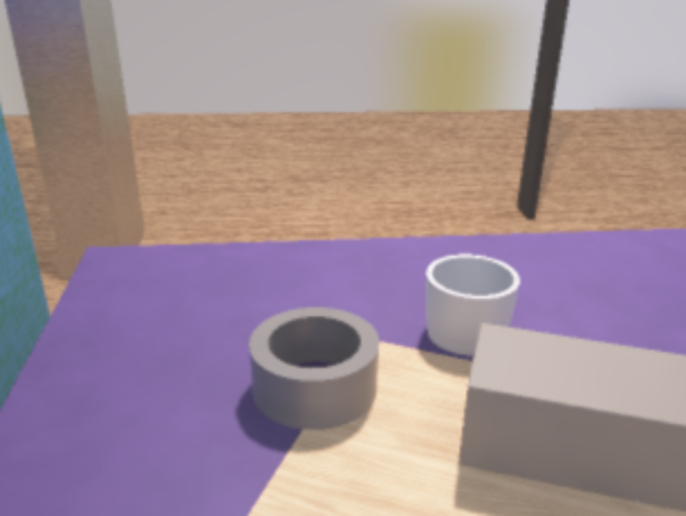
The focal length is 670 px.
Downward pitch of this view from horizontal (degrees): 27 deg
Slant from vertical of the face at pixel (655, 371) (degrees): 90 deg
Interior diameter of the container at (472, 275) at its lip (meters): 0.076 m
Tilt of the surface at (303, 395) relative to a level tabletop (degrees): 90 deg
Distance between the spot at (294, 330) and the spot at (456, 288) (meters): 0.180 m
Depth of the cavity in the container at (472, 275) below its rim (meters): 0.056 m
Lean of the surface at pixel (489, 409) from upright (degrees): 0 deg
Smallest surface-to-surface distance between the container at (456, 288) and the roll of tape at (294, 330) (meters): 0.073 m
